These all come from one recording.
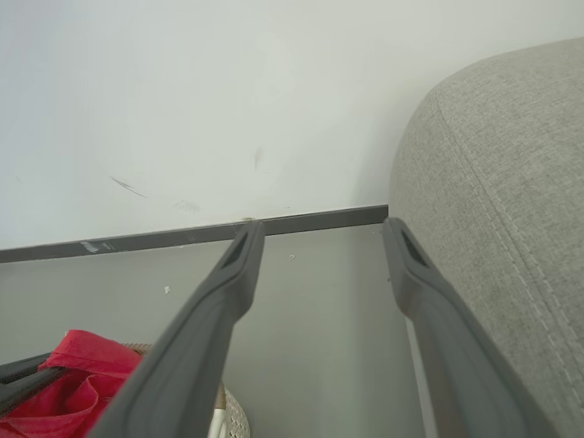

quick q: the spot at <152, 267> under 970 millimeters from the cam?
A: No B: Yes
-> B
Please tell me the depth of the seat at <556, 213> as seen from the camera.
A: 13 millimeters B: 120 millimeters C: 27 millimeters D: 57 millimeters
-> B
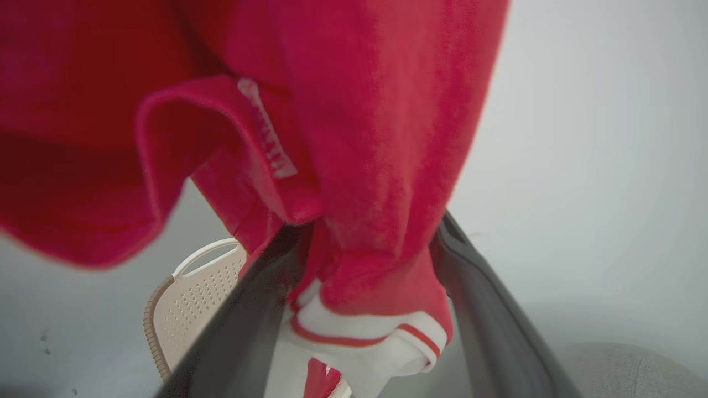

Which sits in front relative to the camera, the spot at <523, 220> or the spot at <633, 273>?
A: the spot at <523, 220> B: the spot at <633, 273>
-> B
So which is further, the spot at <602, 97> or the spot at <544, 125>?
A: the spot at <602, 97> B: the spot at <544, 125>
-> B
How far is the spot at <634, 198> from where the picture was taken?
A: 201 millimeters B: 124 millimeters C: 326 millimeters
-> C
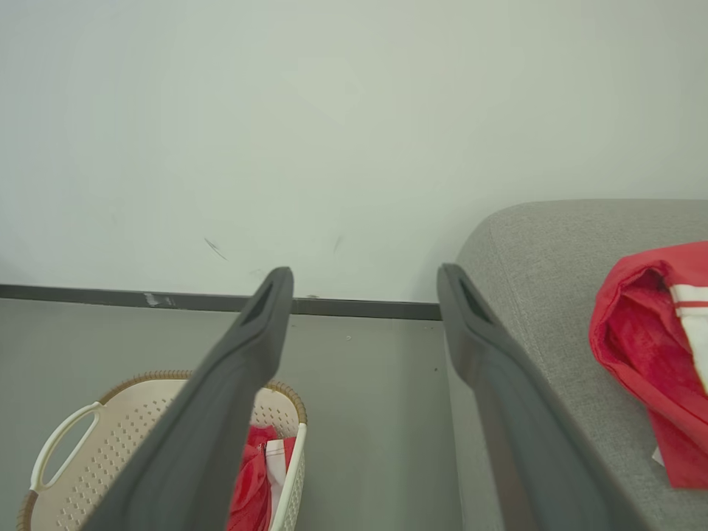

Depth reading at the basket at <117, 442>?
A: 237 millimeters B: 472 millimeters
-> B
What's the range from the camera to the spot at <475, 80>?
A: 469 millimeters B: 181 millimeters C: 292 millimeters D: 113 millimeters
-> A
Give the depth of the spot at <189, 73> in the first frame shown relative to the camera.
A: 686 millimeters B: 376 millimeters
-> B
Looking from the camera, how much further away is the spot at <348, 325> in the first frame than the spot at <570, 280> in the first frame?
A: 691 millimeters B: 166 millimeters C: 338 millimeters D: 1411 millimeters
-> C
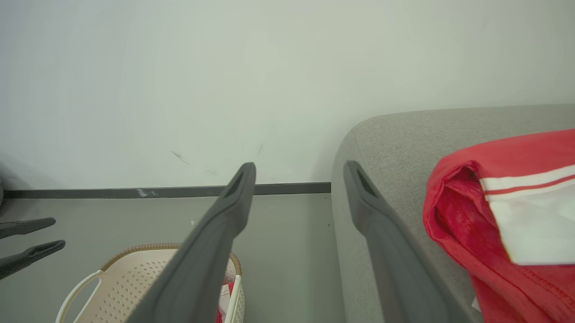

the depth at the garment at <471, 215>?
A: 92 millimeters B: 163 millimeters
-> B
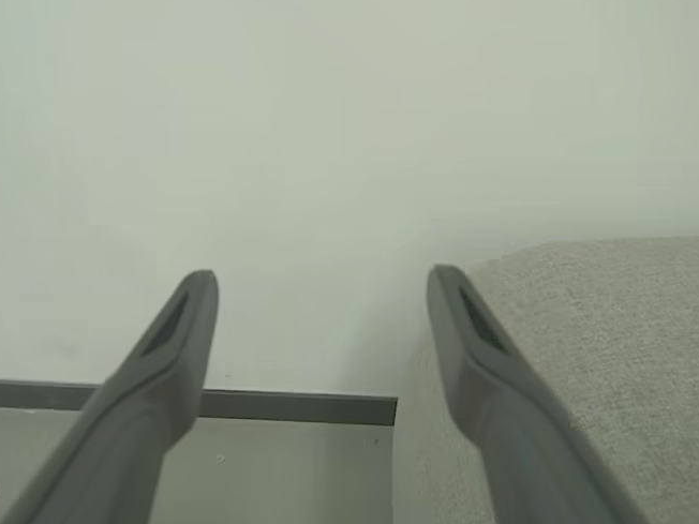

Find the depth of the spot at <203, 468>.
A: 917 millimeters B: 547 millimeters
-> B
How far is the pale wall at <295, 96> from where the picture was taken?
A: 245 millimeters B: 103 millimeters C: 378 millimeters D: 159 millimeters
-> C
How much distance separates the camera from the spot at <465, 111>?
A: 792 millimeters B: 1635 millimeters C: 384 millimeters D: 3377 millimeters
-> C
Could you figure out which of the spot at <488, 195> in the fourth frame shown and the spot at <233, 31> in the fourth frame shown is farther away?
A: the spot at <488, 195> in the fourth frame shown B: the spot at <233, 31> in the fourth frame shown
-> B
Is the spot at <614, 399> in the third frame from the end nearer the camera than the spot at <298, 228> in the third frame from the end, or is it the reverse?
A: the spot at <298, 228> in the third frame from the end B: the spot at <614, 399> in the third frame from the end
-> B
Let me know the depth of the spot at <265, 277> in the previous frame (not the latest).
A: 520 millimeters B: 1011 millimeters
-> A
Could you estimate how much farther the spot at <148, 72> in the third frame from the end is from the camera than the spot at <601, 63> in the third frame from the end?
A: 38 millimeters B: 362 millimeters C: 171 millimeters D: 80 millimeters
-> D
